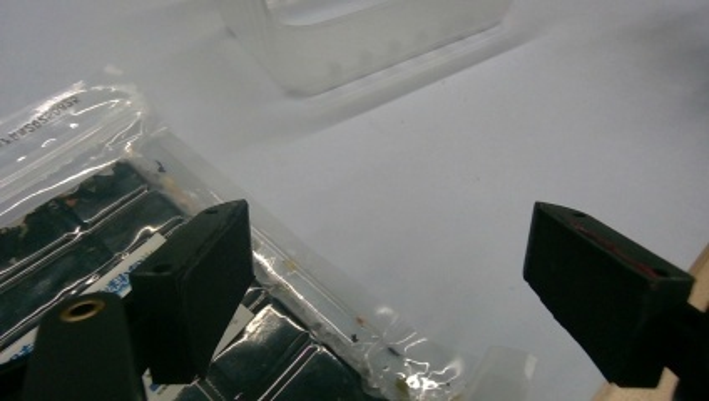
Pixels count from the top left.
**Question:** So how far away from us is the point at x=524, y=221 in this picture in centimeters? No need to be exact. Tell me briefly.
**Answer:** Roughly 18 cm from the viewpoint.

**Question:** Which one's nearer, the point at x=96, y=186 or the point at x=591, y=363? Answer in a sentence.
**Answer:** That would be the point at x=591, y=363.

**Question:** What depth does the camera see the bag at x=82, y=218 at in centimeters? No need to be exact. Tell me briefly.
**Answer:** Roughly 16 cm from the viewpoint.

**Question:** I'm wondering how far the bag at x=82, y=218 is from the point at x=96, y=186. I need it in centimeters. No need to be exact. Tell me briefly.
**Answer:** Estimated: 2 cm.

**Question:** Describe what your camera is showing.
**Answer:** Two black gripper fingers are over a pale surface, with a clear plastic bag of dark, shiny items on the left, a translucent container at the top and a light wood-coloured edge at the lower right.

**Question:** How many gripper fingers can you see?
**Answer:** I can see two gripper fingers.

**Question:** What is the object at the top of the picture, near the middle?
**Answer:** It is a translucent, whitish plastic container, only partly in view.

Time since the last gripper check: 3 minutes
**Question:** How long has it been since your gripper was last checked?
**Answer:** 3 minutes.

